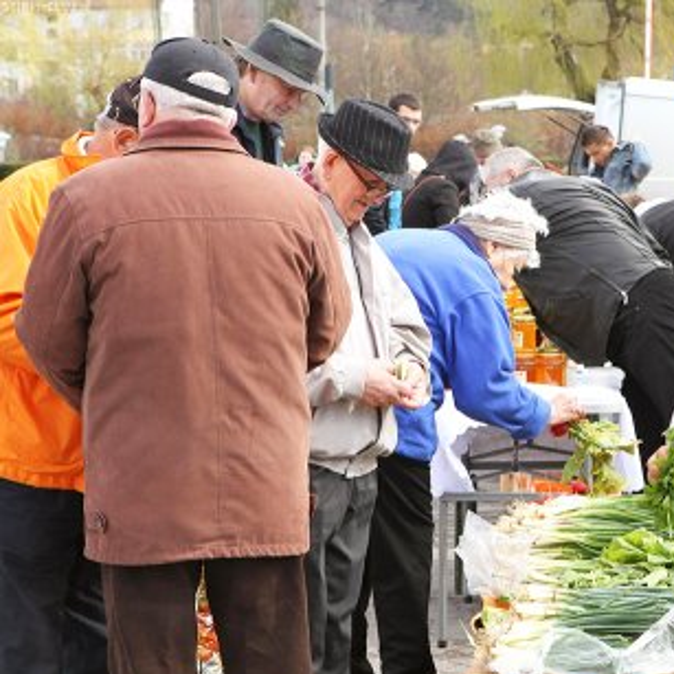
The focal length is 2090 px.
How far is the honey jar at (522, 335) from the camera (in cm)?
938.3
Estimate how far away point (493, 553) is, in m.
5.996
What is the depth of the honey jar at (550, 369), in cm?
909.4
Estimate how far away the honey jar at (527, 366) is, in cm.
909.4
